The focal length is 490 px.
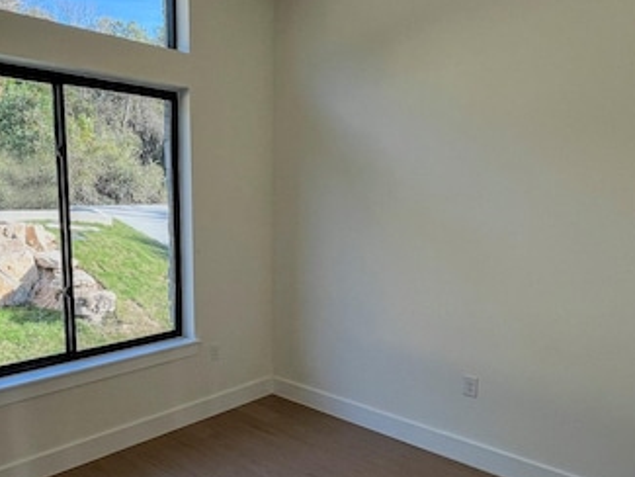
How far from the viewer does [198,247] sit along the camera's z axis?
2985mm

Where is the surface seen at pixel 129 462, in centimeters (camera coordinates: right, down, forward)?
(-101, 120, 241)

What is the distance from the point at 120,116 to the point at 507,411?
254 cm

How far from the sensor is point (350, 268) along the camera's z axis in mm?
3176

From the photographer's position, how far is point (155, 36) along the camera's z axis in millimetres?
2787

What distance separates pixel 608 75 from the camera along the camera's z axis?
8.07 feet

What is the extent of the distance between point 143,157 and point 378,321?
170cm

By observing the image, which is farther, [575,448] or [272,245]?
[272,245]

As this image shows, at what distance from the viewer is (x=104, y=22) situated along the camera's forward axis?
2.49 metres

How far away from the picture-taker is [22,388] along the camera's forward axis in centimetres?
206

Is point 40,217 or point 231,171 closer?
point 40,217

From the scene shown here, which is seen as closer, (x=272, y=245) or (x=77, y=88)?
(x=77, y=88)

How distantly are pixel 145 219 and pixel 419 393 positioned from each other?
1.86 metres

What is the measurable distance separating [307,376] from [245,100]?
1.89 m

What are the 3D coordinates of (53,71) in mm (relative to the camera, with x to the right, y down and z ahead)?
(-1317, -835, 2263)

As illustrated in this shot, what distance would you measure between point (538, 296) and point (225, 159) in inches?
72.6

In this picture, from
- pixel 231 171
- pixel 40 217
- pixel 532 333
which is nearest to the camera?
pixel 40 217

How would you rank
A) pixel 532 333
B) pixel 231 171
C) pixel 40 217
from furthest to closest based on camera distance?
pixel 231 171 → pixel 532 333 → pixel 40 217

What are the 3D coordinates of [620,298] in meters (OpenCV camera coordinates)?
(1.21, 0.27, 2.46)

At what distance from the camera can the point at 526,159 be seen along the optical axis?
264cm

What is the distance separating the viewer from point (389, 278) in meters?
3.03

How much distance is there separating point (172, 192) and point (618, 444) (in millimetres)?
2509

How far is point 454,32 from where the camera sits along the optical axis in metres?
2.80
